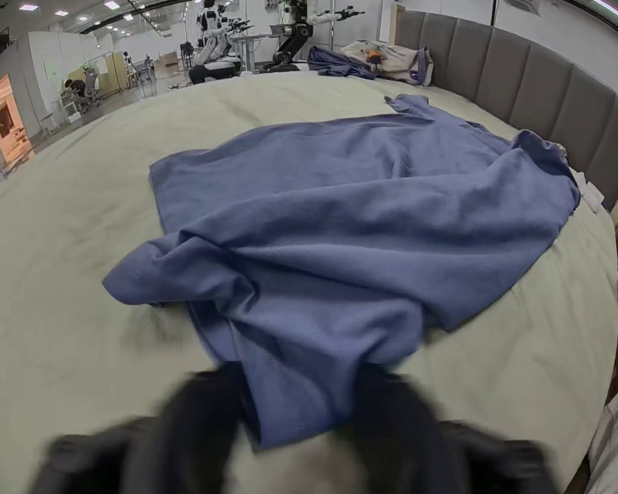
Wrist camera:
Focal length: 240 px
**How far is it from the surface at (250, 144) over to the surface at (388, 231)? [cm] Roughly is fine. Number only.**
19

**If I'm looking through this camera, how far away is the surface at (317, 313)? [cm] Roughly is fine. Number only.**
12

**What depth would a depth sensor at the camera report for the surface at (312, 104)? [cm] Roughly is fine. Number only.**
42

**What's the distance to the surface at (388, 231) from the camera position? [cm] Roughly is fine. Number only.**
16

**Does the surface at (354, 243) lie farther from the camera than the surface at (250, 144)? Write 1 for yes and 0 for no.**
0

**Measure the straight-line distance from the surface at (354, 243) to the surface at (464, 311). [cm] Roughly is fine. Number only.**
9

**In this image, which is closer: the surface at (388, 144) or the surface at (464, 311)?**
surface at (464, 311)

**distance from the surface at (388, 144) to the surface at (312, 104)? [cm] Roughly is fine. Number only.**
21

